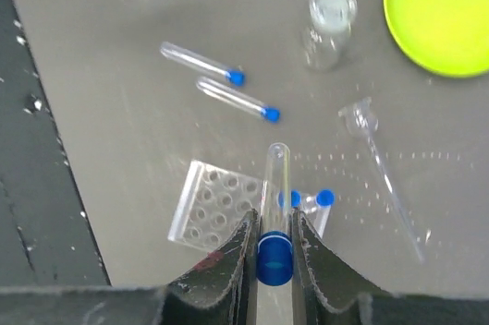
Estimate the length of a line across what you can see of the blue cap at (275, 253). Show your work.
True span ≈ 1.9 cm
Edge pixels: (275, 231), (275, 285)
Span in the image = 285 − 231 = 54 px
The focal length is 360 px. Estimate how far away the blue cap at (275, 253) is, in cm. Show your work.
Depth = focal length × true span / span in the image = 360 × 1.9 / 54 = 12.7 cm
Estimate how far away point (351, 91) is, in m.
0.374
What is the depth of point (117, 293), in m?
0.034
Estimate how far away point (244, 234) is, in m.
0.114
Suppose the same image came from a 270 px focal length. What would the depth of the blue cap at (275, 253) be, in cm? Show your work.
Depth = focal length × true span / span in the image = 270 × 1.9 / 54 = 9.5 cm
